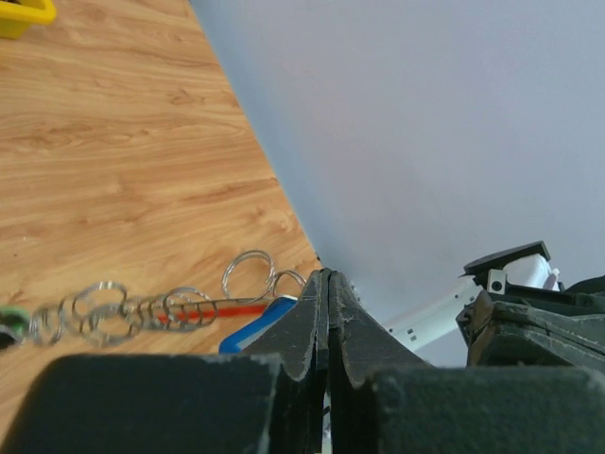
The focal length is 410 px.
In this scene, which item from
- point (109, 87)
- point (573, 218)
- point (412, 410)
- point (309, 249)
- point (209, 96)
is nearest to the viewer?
point (412, 410)

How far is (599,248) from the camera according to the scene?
0.642 metres

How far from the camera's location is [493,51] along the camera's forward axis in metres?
0.656

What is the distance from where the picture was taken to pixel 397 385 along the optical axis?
3.2 cm

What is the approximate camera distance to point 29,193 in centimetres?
44.2

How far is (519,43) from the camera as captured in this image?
0.636m

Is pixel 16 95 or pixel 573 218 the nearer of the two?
pixel 16 95

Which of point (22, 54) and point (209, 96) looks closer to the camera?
point (22, 54)

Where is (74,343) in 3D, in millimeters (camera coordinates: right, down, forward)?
(-224, 115, 416)

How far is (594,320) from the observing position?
0.171 m

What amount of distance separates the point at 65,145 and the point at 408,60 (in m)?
0.557

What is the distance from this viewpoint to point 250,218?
71.0 centimetres

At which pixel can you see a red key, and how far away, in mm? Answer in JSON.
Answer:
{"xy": [226, 310], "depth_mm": 578}

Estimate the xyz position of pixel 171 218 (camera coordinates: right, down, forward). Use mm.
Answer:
(-179, -11, 576)

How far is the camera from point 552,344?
0.151 metres

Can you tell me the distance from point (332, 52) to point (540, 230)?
0.503 m

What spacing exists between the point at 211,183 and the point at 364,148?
308mm

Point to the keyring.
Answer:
(248, 272)

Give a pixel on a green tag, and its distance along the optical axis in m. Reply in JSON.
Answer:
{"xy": [11, 313], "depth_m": 0.387}

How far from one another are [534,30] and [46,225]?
72.9 cm

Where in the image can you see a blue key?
(256, 326)
